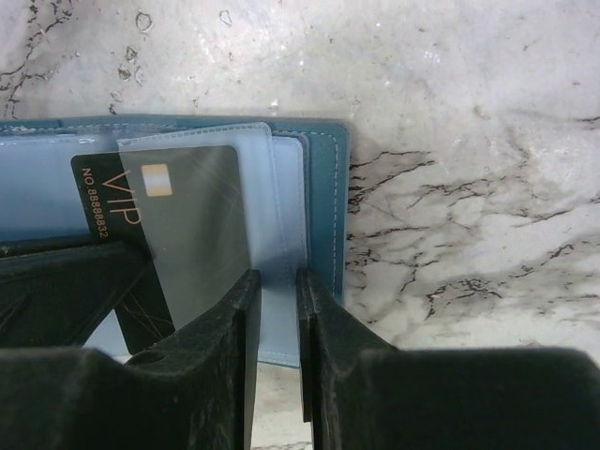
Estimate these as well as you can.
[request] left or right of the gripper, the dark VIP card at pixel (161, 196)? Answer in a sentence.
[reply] To bring the tool in line with the dark VIP card at pixel (161, 196), nudge it left.
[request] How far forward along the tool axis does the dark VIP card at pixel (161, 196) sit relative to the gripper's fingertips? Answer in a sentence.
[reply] Only counting the approach direction, the dark VIP card at pixel (161, 196) is forward of the fingertip plane by 18 mm.
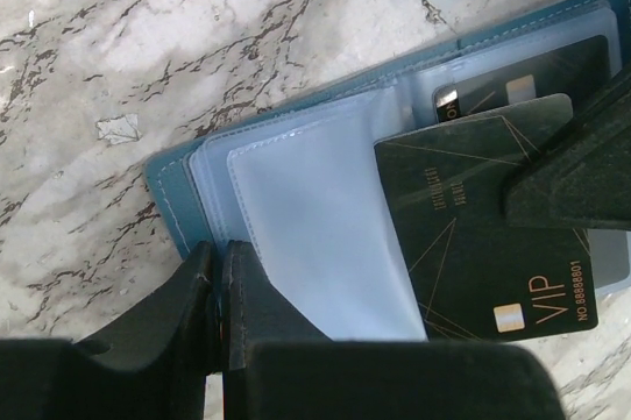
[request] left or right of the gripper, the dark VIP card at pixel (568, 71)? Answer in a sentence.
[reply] To bring the tool in line with the dark VIP card at pixel (568, 71), nudge it right.
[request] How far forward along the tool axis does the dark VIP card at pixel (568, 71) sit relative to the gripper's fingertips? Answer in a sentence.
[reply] Only counting the approach direction, the dark VIP card at pixel (568, 71) is forward of the fingertip plane by 38 mm.
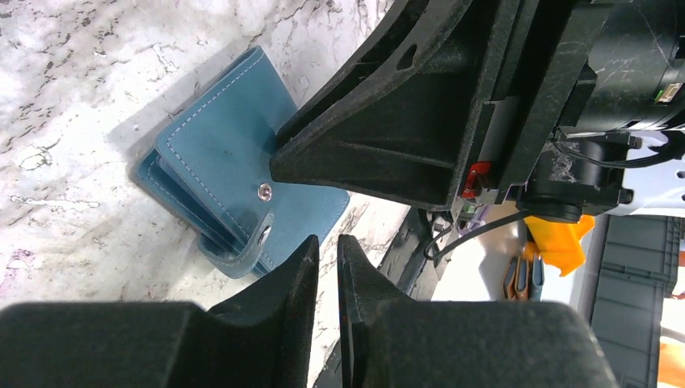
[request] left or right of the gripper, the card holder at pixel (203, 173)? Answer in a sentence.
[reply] To bring the tool in line with the card holder, nudge it left.
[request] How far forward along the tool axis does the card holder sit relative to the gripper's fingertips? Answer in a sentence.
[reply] Only counting the approach direction, the card holder is forward of the fingertip plane by 18 mm.
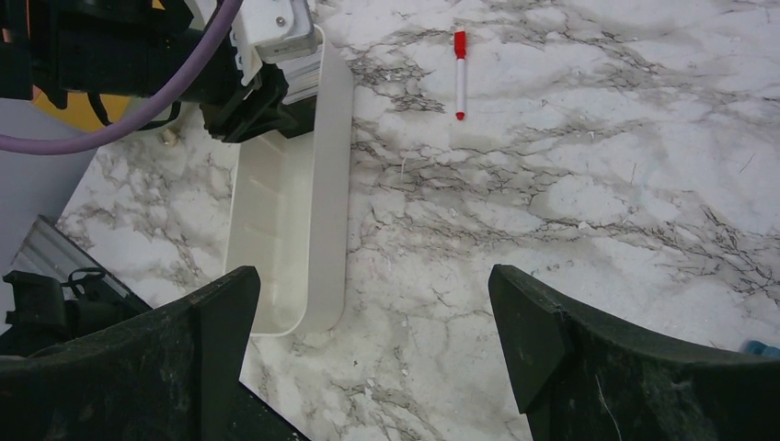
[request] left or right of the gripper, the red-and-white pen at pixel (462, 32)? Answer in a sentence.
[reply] To bring the tool in line with the red-and-white pen, nudge it right.
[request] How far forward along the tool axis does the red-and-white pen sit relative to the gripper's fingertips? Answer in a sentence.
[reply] Only counting the approach direction, the red-and-white pen is forward of the fingertip plane by 365 mm.
